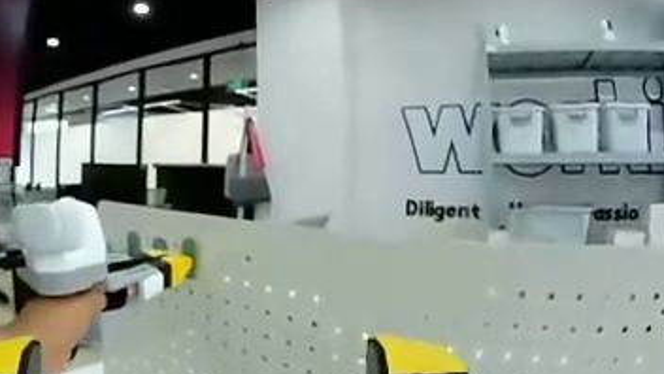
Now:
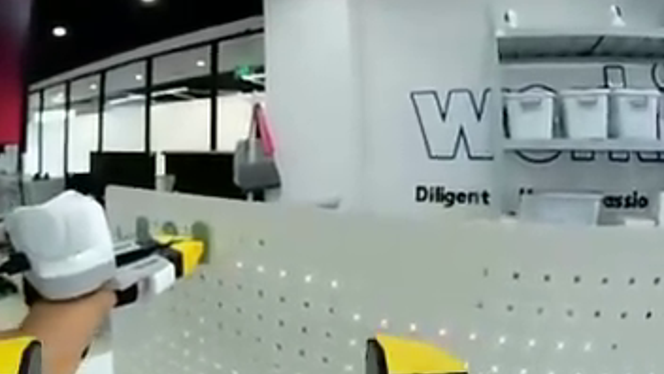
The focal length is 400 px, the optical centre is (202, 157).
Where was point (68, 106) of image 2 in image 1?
[61, 117]
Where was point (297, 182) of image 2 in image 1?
[287, 196]
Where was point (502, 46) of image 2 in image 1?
[493, 61]
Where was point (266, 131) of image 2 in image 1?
[258, 145]
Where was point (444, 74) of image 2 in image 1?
[434, 89]
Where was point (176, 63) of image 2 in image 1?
[169, 76]
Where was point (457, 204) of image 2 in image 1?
[447, 219]
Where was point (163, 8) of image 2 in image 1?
[156, 22]
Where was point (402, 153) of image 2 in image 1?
[392, 168]
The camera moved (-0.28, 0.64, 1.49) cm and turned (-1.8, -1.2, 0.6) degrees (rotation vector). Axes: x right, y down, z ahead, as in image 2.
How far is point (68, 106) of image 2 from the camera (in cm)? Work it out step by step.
Same point in image 1: (61, 117)
Lens distortion: too large to triangulate
Depth by eye ≈ 599.6 cm
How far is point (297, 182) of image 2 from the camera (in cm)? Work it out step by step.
Same point in image 1: (287, 196)
Lens distortion: small
Corrected for the turn = (287, 196) rotated by (1.8, 1.2, -0.6) degrees = (296, 183)
Parallax in x = 296 − 297 = -1 px, too small to triangulate
Depth by eye ≈ 273.9 cm
